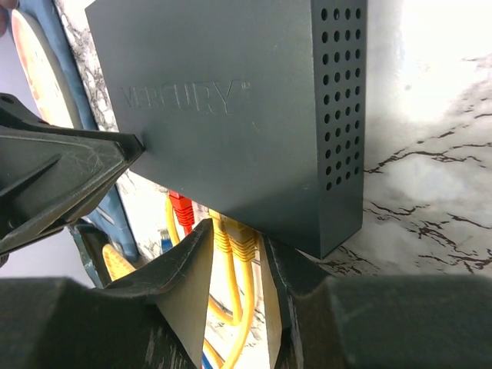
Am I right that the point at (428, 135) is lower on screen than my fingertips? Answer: no
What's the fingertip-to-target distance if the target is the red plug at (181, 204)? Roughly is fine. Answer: 2 in
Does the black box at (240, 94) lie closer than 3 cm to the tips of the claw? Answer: no
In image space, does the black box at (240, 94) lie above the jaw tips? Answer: yes
